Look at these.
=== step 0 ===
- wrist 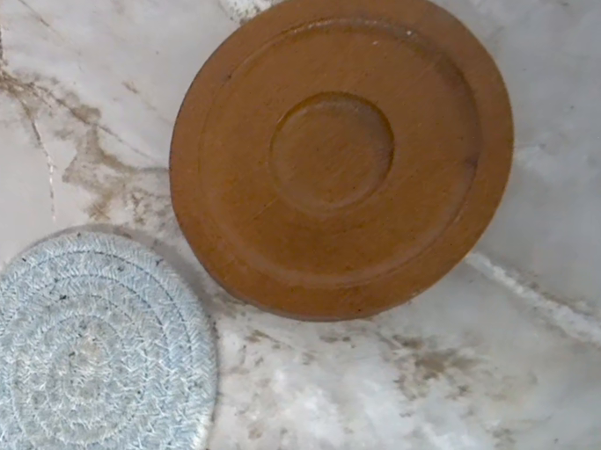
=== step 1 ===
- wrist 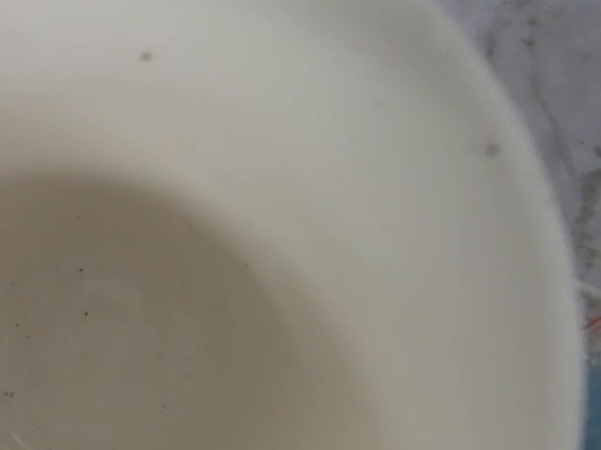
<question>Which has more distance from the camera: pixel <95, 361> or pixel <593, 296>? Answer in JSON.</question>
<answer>{"estimate": "pixel <593, 296>"}</answer>
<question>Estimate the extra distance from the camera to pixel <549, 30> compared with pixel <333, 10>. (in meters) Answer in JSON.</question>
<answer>{"estimate_m": 0.157}</answer>
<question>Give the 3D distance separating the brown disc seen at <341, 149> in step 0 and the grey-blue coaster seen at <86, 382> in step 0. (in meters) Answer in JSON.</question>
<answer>{"estimate_m": 0.118}</answer>
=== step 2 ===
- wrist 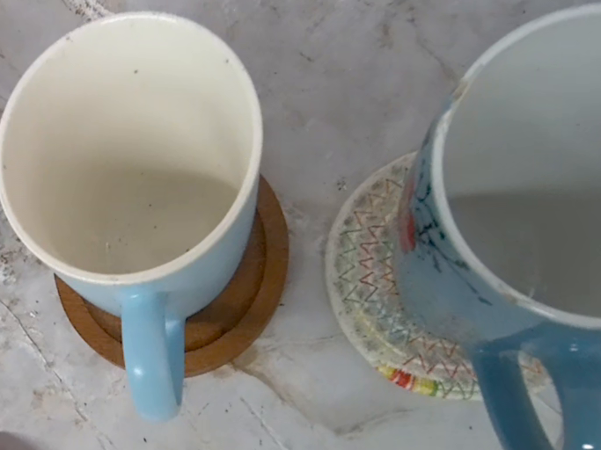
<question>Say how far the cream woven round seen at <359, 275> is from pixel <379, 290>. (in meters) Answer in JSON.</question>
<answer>{"estimate_m": 0.010}</answer>
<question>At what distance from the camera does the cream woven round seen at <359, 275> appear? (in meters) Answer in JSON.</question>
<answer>{"estimate_m": 0.281}</answer>
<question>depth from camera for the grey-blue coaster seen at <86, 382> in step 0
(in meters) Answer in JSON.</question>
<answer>{"estimate_m": 0.202}</answer>
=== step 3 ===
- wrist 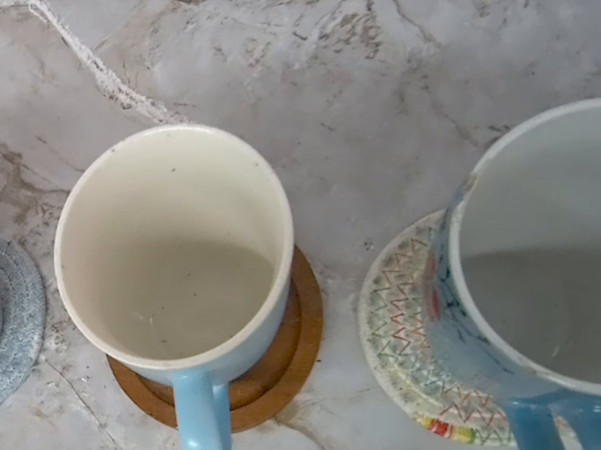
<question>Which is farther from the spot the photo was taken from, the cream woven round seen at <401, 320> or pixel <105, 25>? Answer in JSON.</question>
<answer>{"estimate": "pixel <105, 25>"}</answer>
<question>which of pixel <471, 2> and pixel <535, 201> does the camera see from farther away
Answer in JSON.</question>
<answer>{"estimate": "pixel <471, 2>"}</answer>
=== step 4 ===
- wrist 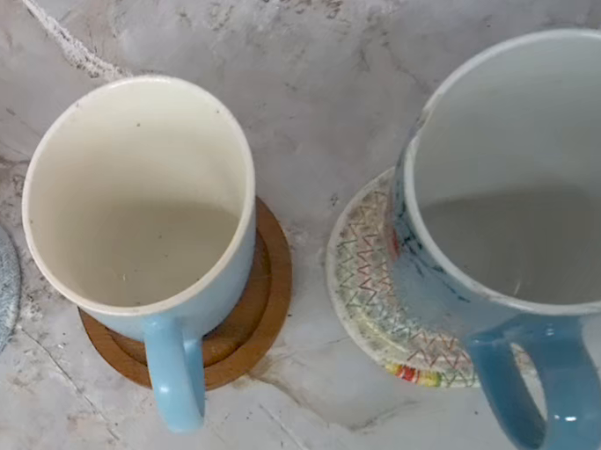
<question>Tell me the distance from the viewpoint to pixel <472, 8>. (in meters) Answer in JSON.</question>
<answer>{"estimate_m": 0.362}</answer>
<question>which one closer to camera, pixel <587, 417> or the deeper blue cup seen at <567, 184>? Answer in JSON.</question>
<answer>{"estimate": "pixel <587, 417>"}</answer>
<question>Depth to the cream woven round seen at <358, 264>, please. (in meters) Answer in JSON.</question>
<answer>{"estimate_m": 0.308}</answer>
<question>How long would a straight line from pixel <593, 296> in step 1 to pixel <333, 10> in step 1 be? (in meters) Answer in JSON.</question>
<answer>{"estimate_m": 0.171}</answer>
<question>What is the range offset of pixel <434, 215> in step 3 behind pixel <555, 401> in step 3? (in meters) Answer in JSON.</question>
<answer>{"estimate_m": 0.115}</answer>
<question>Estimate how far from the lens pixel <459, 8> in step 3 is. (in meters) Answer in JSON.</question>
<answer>{"estimate_m": 0.368}</answer>
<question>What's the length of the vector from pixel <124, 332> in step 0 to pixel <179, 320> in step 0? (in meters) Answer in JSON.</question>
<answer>{"estimate_m": 0.021}</answer>
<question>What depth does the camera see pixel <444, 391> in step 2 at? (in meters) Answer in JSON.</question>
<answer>{"estimate_m": 0.268}</answer>
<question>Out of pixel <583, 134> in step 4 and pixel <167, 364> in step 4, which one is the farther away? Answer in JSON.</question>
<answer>{"estimate": "pixel <583, 134> in step 4"}</answer>
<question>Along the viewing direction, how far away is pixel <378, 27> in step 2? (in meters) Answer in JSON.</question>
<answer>{"estimate_m": 0.329}</answer>
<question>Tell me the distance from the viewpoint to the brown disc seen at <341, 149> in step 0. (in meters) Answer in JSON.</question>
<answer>{"estimate_m": 0.227}</answer>
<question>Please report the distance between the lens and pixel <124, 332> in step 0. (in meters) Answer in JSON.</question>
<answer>{"estimate_m": 0.208}</answer>
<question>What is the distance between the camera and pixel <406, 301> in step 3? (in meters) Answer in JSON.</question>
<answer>{"estimate_m": 0.305}</answer>
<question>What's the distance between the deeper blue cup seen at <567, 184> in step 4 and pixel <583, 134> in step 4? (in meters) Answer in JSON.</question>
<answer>{"estimate_m": 0.024}</answer>
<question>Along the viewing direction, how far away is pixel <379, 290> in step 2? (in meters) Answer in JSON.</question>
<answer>{"estimate_m": 0.280}</answer>
